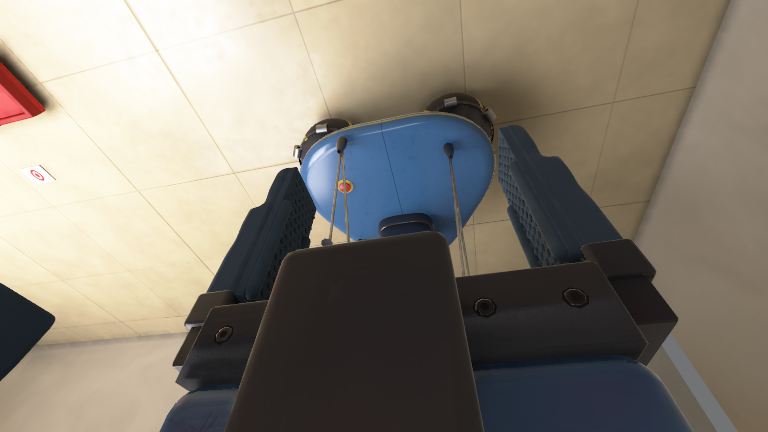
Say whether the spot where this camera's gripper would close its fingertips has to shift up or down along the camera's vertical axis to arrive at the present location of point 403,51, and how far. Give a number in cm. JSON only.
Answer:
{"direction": "up", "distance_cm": 46.3}

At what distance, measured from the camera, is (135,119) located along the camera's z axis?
1.11 meters

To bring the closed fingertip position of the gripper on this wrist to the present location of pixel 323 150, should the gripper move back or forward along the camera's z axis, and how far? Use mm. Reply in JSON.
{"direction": "forward", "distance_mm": 703}

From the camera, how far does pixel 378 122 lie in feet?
2.70

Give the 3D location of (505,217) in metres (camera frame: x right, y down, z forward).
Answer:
(0.514, 0.006, 1.340)

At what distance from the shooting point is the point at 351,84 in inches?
39.50

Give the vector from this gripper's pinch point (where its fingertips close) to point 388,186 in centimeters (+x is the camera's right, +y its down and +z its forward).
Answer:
(0.6, -6.5, 77.0)

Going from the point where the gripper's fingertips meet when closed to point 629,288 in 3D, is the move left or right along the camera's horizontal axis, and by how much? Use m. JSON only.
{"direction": "right", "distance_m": 0.050}

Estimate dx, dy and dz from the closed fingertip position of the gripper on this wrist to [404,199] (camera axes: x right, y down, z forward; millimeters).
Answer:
(55, -28, 799)

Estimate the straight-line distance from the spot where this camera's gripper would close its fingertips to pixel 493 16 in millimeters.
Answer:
931

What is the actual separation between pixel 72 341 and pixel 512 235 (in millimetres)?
3036

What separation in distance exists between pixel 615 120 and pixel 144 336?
2.88 m

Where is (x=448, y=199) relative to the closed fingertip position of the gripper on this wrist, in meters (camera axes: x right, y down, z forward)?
(0.186, -0.028, 0.792)

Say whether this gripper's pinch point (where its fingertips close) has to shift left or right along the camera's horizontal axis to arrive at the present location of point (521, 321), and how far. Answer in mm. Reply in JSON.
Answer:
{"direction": "right", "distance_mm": 20}

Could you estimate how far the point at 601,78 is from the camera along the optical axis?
0.96 metres

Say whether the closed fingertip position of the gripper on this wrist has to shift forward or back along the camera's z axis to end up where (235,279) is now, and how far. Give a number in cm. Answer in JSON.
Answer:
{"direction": "back", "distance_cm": 5.4}

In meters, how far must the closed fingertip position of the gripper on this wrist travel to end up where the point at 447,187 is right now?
0.79

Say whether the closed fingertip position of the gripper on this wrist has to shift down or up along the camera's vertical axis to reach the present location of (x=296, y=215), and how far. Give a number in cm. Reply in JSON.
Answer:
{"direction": "down", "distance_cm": 2.1}

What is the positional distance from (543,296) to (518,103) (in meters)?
1.10

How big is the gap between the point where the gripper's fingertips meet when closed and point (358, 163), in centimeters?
73.7
